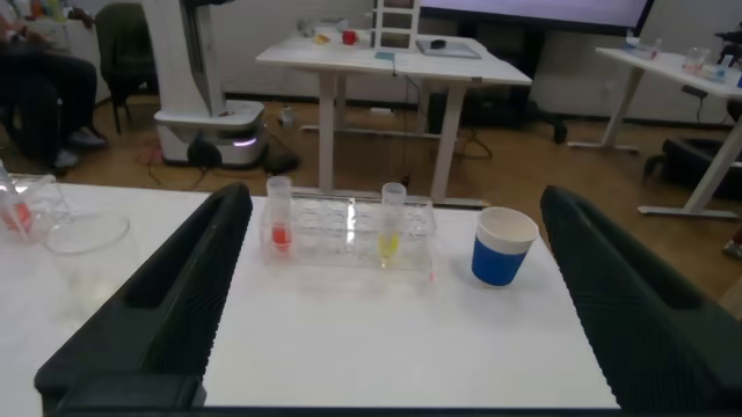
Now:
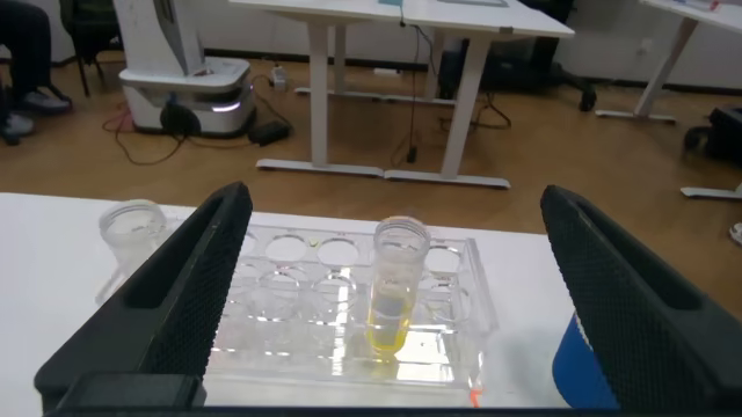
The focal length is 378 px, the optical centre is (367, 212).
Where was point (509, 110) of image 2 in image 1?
[491, 143]
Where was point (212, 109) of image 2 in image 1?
[233, 144]
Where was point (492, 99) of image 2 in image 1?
[475, 133]
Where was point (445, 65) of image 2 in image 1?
[432, 105]
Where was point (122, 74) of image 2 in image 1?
[156, 115]
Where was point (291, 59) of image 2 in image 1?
[298, 101]
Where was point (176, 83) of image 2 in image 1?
[203, 123]
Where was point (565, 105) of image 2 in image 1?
[540, 138]
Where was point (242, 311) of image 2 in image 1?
[317, 235]
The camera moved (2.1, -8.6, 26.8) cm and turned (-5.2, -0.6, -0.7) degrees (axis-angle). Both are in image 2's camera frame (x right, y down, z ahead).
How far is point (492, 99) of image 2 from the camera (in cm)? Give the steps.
In image 1: (475, 133)
Lens distortion: small
Without the rotation = (475, 133) rotated by (5.2, 0.6, 0.7) degrees = (483, 97)
Shift in x = 483 − 492 = -9 px, too small to triangulate
Estimated depth ≈ 267.6 cm
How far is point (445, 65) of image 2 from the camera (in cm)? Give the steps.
In image 1: (432, 105)
Lens distortion: small
Without the rotation = (432, 105) rotated by (5.2, 0.6, 0.7) degrees = (440, 67)
Shift in x = 440 − 445 = -5 px, too small to triangulate
Estimated depth ≈ 263.1 cm
